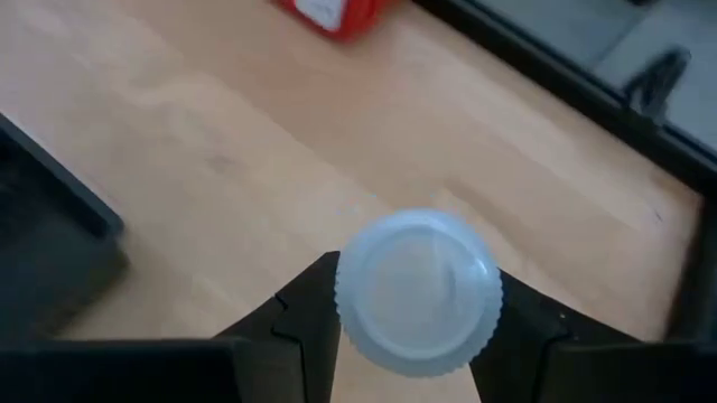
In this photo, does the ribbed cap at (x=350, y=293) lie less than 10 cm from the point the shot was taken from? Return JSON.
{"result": true}
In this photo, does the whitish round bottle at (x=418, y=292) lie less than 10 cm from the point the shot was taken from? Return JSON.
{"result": true}
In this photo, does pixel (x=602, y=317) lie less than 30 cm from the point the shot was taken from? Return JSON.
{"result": true}
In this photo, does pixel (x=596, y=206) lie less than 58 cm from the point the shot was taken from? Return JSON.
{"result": true}
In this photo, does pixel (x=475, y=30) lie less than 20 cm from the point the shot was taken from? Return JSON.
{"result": false}
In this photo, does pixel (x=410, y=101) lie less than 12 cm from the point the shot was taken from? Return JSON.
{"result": false}
